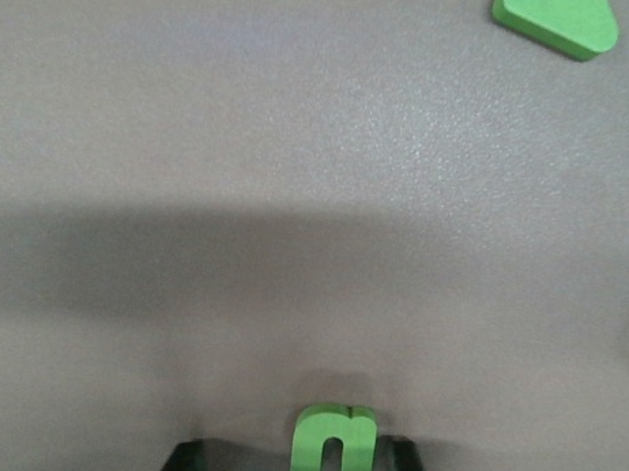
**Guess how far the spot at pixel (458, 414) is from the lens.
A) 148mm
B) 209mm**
A) 148mm

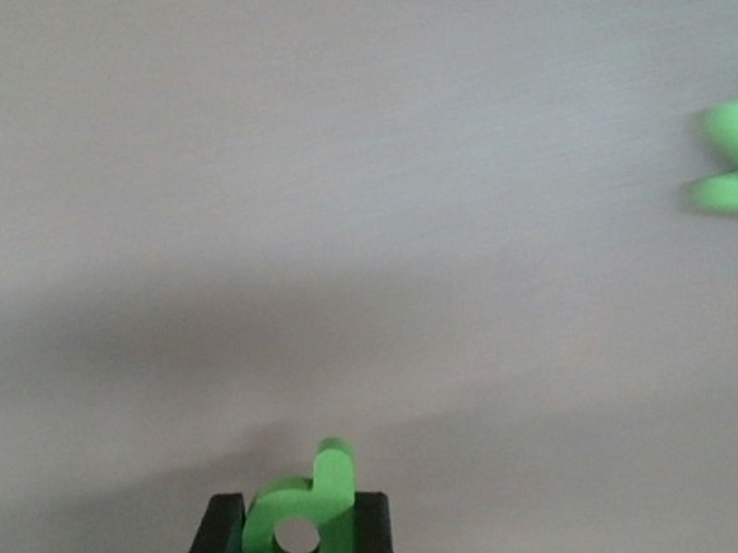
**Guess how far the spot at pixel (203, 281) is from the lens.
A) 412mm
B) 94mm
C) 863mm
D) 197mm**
D) 197mm

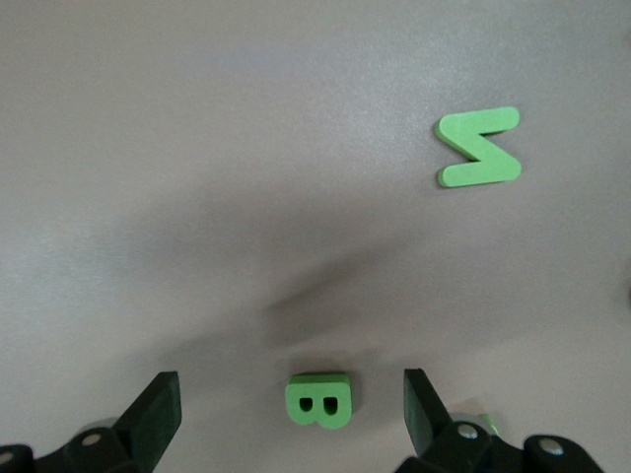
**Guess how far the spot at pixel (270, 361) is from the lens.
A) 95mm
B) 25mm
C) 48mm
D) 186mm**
D) 186mm

